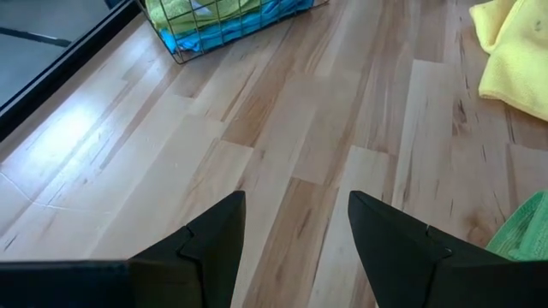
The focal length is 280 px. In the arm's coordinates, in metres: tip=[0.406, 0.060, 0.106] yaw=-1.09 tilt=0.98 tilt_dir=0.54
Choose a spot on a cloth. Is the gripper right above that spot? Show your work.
Cloth: at (510, 20)
Where the gripper would land: (303, 274)
Error right in the image ≈ 0.240 m
Error up in the image ≈ 0.247 m
Image right, in the arm's axes = (cos(yaw), sin(yaw)) = (cos(-1.09), sin(-1.09)) = (0.462, -0.887)
Image up, in the arm's axes = (-sin(yaw), cos(yaw)) = (0.887, 0.462)
Move = error right * image right + error up * image up = 0.240 * (0.462, -0.887) + 0.247 * (0.887, 0.462) = (0.330, -0.099) m
New position = tip + move = (0.406, 0.060) + (0.330, -0.099) = (0.736, -0.039) m
Distance to move = sqrt(0.330^2 + (-0.099)^2) = 0.345 m
Lined up (within 0.02 m)? 0.345 >= 0.02, so no
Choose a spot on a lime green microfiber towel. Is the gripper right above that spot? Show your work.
Lime green microfiber towel: at (518, 243)
Where the gripper would land: (303, 274)
Error right in the image ≈ 0.156 m
Error up in the image ≈ 0.017 m
Image right, in the arm's axes = (cos(yaw), sin(yaw)) = (cos(-1.09), sin(-1.09)) = (0.462, -0.887)
Image up, in the arm's axes = (-sin(yaw), cos(yaw)) = (0.887, 0.462)
Move = error right * image right + error up * image up = 0.156 * (0.462, -0.887) + 0.017 * (0.887, 0.462) = (0.087, -0.131) m
New position = tip + move = (0.406, 0.060) + (0.087, -0.131) = (0.493, -0.071) m
Distance to move = sqrt(0.087^2 + (-0.131)^2) = 0.157 m
Lined up (within 0.02 m)? 0.157 >= 0.02, so no
